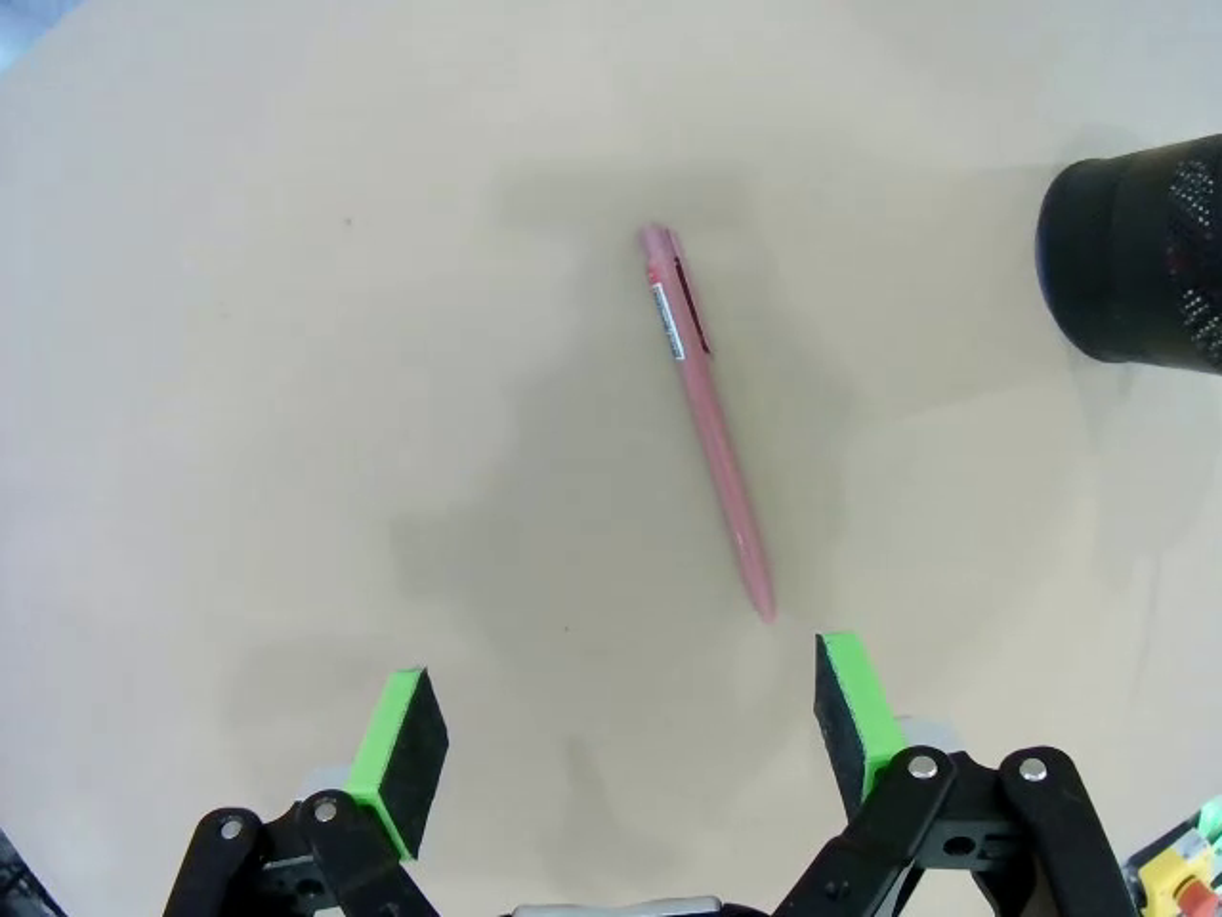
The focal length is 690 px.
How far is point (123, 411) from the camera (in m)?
0.23
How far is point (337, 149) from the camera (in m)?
0.21
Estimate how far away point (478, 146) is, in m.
0.21
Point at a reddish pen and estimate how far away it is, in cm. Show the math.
Pixel: (707, 421)
Opposite edges: (651, 223), (770, 619)
Size in the image = sqrt((770 - 651)**2 + (619 - 223)**2) = 413 px
Actual size ~ 14.5 cm
Depth = focal length * actual size / size in the image = 690 * 14.5 / 413 = 24.2 cm
